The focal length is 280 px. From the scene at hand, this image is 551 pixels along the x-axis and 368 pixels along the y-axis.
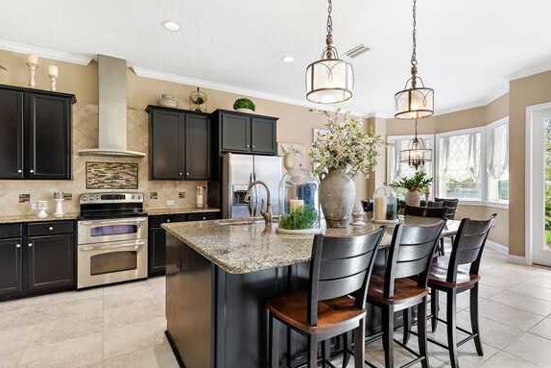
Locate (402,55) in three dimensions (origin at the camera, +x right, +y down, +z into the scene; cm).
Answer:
(172, -173, 378)

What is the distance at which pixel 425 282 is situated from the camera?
1.75 metres

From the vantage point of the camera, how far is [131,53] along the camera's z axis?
12.7 feet

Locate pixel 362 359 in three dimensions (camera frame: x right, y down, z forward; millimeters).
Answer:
(456, 920, 1463)

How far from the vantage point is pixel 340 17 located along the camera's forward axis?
2950mm

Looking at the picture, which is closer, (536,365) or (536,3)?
(536,365)

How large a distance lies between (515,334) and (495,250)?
3.66 metres

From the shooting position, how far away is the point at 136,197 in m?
4.11

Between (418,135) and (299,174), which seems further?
(418,135)

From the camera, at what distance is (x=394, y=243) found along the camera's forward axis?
154 cm

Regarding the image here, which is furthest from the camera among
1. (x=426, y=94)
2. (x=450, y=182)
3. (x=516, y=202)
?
(x=450, y=182)

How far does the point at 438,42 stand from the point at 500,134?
3.14 m

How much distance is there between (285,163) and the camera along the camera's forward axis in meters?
3.33

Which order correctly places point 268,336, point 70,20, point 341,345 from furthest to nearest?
point 70,20, point 341,345, point 268,336

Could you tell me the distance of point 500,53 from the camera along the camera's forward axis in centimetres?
372

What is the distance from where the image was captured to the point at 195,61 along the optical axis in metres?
4.12

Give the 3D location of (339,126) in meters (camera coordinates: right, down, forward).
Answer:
(0.49, -0.44, 2.17)

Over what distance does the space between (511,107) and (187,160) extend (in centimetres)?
527

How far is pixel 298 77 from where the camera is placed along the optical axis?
4.64 meters

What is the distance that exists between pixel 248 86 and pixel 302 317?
448 centimetres

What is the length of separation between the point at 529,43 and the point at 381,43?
1.86 metres

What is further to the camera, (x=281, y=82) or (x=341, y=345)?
(x=281, y=82)

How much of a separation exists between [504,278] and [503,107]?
3.23 m
